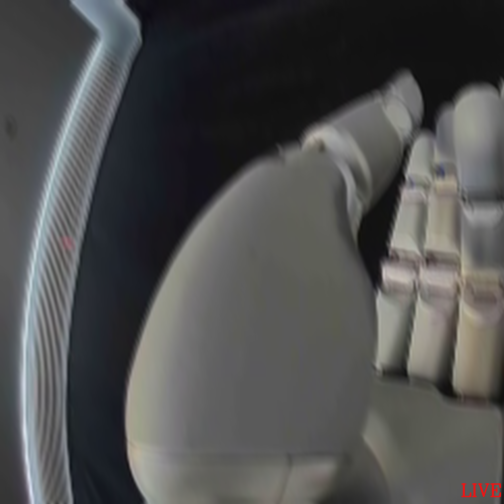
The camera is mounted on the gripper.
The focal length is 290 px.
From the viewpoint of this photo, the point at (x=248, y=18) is 38.1 in away.
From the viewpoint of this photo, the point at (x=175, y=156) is 39.1 in away.
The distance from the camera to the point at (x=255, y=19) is 36.7 in.
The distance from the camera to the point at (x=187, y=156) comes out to 37.3 in.
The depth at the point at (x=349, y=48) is 25.7 in.
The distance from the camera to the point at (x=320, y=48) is 28.1 in.
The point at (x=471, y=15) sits 17.8 in from the camera.
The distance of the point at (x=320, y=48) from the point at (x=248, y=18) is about 16.9 in.
